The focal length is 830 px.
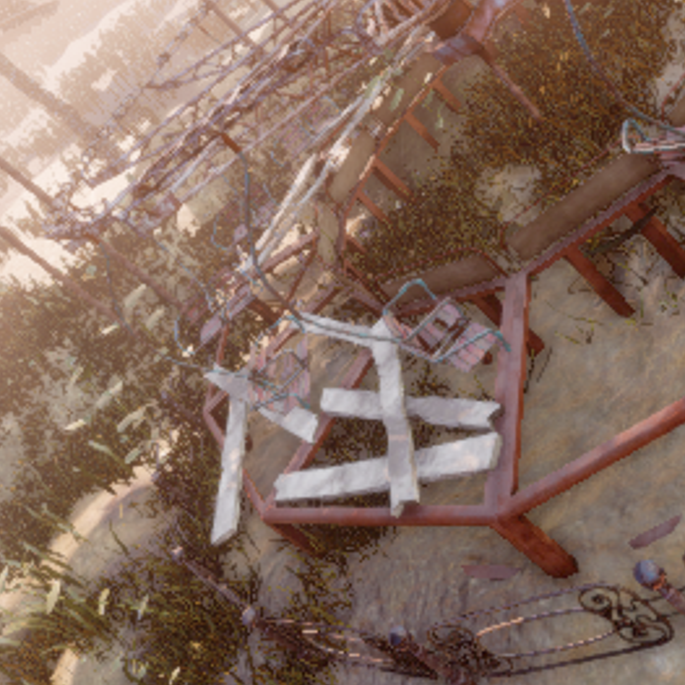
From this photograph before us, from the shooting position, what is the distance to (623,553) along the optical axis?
6.56 m

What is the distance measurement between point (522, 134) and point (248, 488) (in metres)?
5.66

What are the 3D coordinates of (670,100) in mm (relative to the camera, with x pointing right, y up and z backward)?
(3748, 2800, -9327)

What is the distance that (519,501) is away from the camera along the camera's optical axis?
628 centimetres

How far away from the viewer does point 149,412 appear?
50.4ft

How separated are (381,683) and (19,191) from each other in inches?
1324

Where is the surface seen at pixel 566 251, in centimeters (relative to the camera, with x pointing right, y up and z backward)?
(211, 90, -783)

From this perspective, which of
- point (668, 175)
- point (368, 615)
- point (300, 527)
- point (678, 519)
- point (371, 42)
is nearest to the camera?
point (371, 42)

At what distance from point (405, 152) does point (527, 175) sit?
15.6 feet

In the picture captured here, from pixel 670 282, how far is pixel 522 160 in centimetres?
306

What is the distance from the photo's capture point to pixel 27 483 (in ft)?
60.6

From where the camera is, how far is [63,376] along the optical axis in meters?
18.6

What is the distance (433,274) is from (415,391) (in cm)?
231

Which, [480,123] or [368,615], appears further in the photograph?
[480,123]

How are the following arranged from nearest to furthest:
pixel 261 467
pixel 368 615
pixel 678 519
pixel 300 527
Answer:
pixel 678 519, pixel 368 615, pixel 300 527, pixel 261 467

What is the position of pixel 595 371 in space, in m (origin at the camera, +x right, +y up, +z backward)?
(2.53, -0.24, -8.42)

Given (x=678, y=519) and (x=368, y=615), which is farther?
(x=368, y=615)

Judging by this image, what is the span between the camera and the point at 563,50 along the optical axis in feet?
38.1

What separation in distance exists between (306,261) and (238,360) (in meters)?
2.46

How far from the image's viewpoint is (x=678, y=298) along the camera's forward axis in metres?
7.94

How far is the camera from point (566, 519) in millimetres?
7243

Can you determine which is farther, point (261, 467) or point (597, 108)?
point (261, 467)

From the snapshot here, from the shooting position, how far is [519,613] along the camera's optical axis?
6827mm
